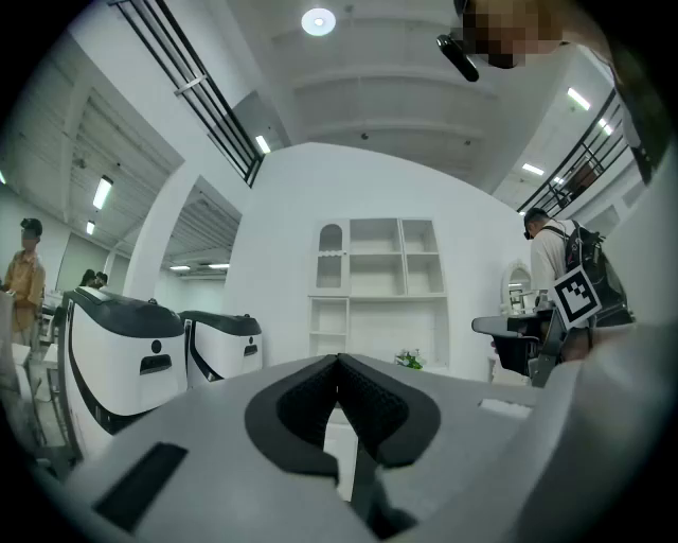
Query: what is distance of the surface at column 350, row 300 to the camera
Result: It's 118 centimeters away.
Query: From the camera's point of view, is the surface at column 277, row 351 or the surface at column 341, row 295 farther away?
Result: Looks like the surface at column 277, row 351.
Query: Which is farther from the spot the photo was taken from, the surface at column 420, row 356 or the surface at column 388, row 209?
Result: I think the surface at column 388, row 209.
Query: between the surface at column 301, row 150 and the surface at column 471, row 161 which is further from camera
Result: My answer is the surface at column 471, row 161.
